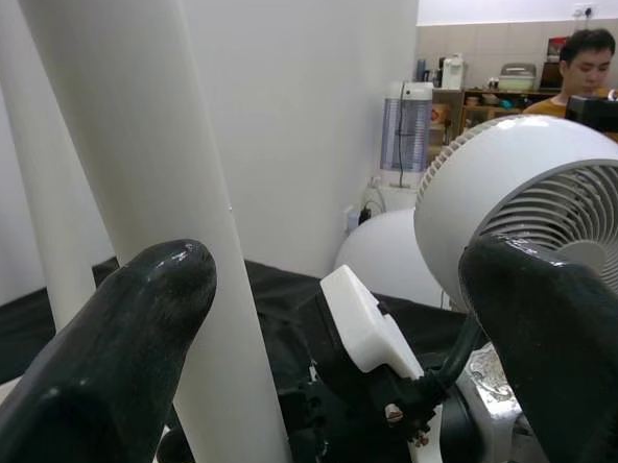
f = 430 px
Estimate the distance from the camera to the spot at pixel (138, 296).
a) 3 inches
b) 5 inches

a

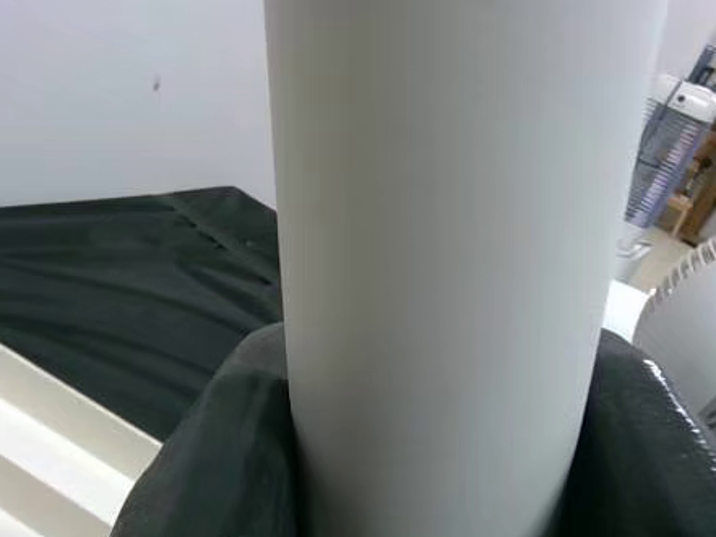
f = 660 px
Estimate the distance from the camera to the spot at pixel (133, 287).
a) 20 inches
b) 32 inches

a

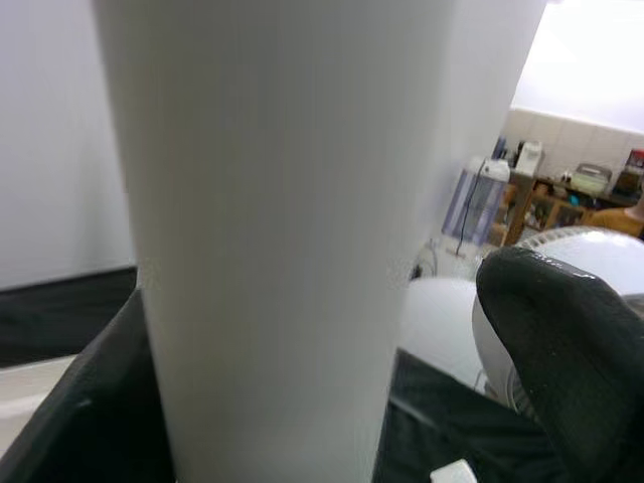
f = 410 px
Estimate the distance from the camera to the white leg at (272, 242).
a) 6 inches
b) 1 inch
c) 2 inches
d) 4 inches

c

